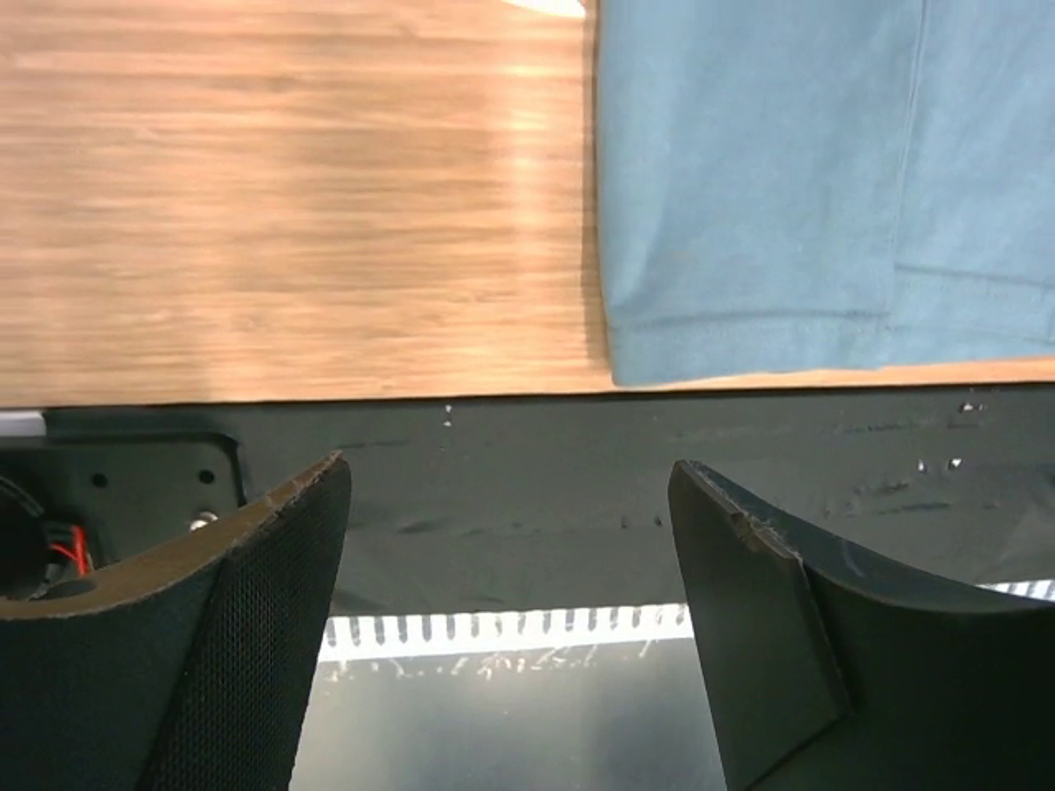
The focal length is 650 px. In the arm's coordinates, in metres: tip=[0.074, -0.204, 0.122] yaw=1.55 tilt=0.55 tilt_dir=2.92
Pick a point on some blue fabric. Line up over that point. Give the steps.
Blue fabric: pixel (826, 172)
Spot straight below the gripper: (481, 350)
Error right in the picture ≈ 0.132 m
Error up in the picture ≈ 0.068 m
Picture right, in the arm's axes = (cos(yaw), sin(yaw)) = (cos(1.55), sin(1.55)) = (0.021, 1.000)
Picture up, in the arm's axes = (-sin(yaw), cos(yaw)) = (-1.000, 0.021)
Move = error right × picture right + error up × picture up = 0.132 × (0.021, 1.000) + 0.068 × (-1.000, 0.021) = (-0.065, 0.133) m
New position = tip + move = (0.074, -0.204) + (-0.065, 0.133) = (0.009, -0.071) m
Distance to move = √((-0.065)² + 0.133²) = 0.148 m
Lined up to begin with (within 0.02 m)? 0.148 ≥ 0.02, so no
